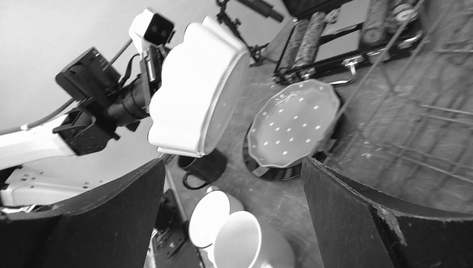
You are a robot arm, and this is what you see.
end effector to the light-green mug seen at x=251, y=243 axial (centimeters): 1.7
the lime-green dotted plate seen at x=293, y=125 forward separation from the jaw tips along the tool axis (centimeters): 22.3
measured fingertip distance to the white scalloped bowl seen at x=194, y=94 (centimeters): 7.0
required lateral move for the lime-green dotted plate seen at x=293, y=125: right
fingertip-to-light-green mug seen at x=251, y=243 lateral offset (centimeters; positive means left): -2.5
